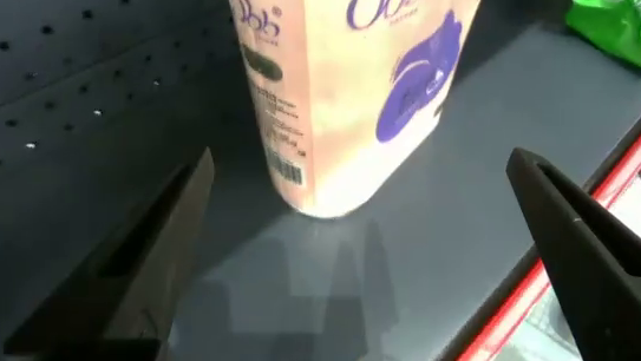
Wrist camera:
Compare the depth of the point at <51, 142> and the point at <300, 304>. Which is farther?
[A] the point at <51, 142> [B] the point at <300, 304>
[A] the point at <51, 142>
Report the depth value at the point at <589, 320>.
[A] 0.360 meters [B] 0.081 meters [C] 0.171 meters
[B] 0.081 meters
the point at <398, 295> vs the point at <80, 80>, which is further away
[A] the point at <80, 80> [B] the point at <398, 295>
[A] the point at <80, 80>
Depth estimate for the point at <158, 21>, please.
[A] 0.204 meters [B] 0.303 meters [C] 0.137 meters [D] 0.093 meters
[B] 0.303 meters
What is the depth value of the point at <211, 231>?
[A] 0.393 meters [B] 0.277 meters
[B] 0.277 meters
